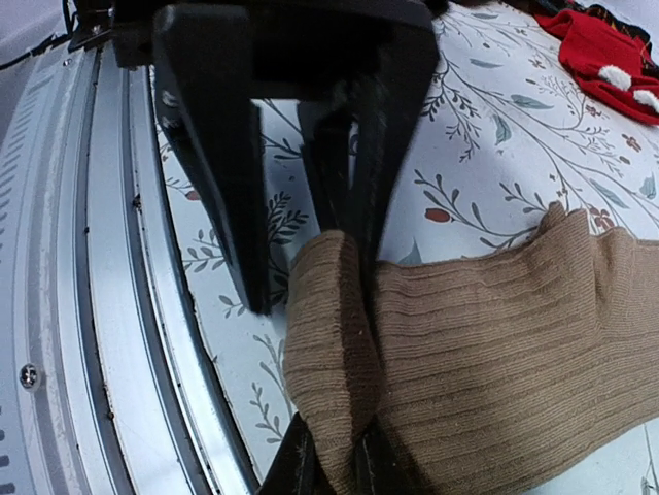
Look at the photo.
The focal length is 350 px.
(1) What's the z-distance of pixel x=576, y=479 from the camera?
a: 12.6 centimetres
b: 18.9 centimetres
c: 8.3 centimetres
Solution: c
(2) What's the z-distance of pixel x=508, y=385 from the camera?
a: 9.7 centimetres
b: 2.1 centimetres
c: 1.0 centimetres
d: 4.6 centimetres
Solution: a
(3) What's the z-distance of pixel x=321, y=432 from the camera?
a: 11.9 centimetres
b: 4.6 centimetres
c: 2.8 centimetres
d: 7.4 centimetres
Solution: d
